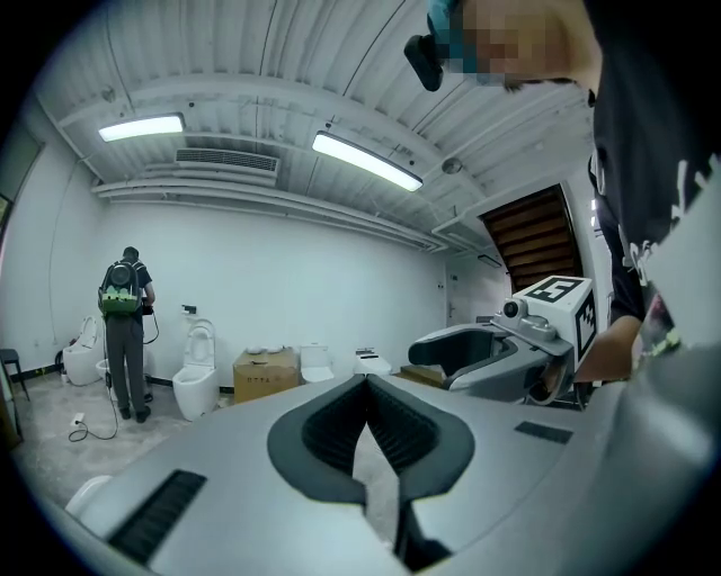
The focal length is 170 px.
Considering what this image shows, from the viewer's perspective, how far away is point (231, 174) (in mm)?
1504

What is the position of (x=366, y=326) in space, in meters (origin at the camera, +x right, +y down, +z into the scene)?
(0.083, 0.635, 2.719)

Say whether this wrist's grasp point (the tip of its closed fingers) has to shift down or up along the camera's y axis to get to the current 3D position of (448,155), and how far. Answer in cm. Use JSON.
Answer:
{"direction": "up", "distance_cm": 140.4}

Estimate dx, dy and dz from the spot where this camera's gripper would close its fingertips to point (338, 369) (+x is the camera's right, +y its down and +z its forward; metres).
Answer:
(-0.360, 1.196, 2.317)

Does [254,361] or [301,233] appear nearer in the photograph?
[254,361]

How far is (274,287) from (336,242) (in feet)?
3.87

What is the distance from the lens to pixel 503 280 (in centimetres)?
510.1

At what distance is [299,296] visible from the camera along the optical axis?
2.32 m

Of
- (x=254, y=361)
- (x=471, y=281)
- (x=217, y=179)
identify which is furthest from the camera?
(x=471, y=281)

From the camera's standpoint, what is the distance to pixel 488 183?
182.4 centimetres

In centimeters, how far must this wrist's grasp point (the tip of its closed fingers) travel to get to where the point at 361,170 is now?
219.3

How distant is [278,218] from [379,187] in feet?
5.13

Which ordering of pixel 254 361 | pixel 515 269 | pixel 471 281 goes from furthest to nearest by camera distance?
pixel 471 281, pixel 515 269, pixel 254 361

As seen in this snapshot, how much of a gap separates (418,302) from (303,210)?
2.66 metres

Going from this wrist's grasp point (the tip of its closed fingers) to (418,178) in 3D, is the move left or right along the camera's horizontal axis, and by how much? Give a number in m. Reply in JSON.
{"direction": "right", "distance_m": 0.618}

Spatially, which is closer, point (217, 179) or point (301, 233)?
point (217, 179)

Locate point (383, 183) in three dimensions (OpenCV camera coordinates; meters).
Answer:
(0.314, -1.495, 2.186)

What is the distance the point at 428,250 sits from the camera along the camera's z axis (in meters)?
3.45

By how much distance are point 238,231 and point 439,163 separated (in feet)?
8.84

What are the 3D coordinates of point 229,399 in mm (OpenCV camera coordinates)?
(-1607, 1364, 1519)

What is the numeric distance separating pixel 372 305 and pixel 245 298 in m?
1.92

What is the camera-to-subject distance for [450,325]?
3647 millimetres

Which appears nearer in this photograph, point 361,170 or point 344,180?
point 361,170

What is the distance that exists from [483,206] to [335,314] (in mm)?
2738

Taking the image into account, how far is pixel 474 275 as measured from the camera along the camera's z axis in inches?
174.54

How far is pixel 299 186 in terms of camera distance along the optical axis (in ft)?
7.37

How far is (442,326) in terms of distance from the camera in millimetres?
3514
